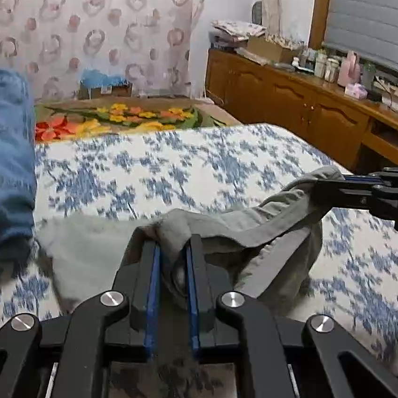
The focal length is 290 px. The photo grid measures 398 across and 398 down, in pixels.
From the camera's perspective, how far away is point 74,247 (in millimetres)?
231

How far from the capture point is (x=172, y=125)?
121.8 cm

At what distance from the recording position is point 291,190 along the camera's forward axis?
0.187m

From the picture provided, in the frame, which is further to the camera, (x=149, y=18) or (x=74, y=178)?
(x=149, y=18)

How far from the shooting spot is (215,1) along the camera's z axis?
1964mm

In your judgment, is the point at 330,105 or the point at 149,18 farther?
the point at 149,18

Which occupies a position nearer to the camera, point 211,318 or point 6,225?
point 211,318

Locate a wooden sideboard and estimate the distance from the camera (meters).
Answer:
(313, 111), 1.522 meters

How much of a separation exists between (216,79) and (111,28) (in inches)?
36.42

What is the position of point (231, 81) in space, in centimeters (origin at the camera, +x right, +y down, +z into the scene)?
(26.0, -87.5, 207.4)

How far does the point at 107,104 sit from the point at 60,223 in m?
1.225

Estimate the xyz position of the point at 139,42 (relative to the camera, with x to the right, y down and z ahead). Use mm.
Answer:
(-419, -1140, 1885)

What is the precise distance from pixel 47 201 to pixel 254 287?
26.6 centimetres

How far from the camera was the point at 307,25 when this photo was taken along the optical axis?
5.827 ft

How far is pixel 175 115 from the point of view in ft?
4.396

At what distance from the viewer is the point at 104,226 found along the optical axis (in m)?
0.264

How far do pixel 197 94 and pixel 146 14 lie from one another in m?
0.816

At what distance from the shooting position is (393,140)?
46.84 inches
